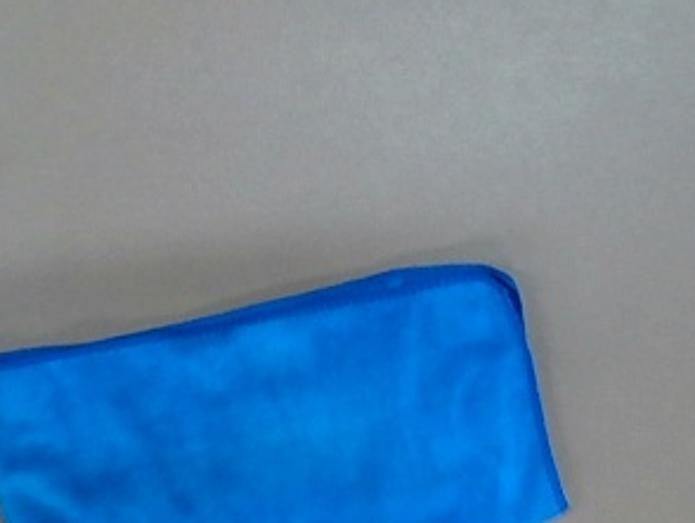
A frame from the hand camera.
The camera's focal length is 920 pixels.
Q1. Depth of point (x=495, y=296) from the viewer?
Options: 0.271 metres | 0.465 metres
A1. 0.465 metres

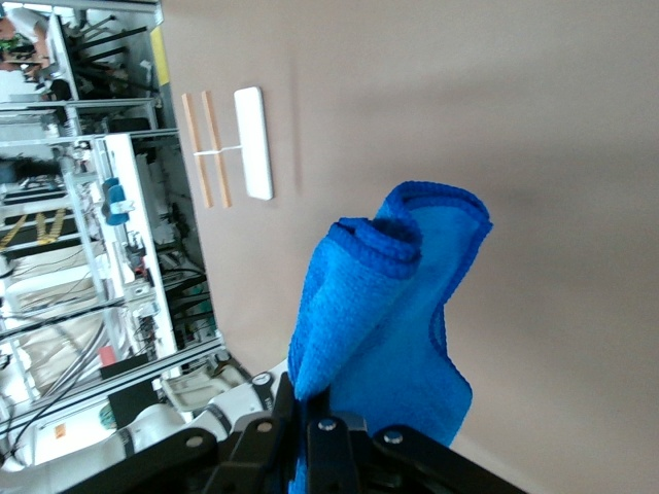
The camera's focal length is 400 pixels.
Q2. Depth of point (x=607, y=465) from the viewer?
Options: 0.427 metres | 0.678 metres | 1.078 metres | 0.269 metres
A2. 0.427 metres

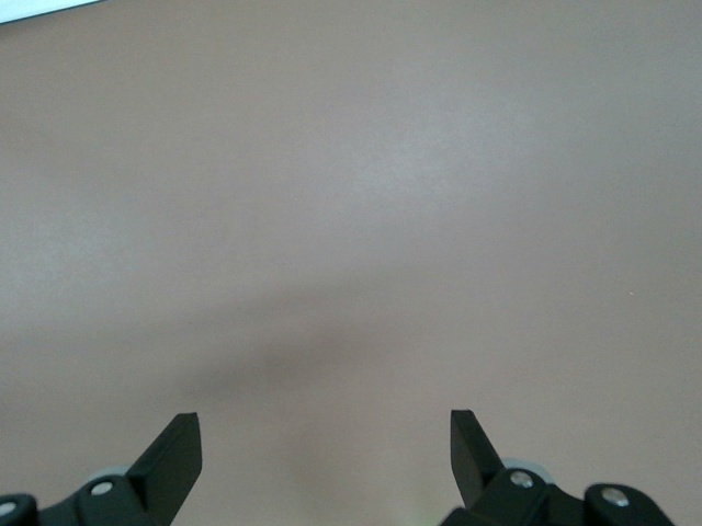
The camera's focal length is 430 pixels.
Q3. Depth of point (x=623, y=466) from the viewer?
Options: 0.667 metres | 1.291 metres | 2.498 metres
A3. 0.667 metres

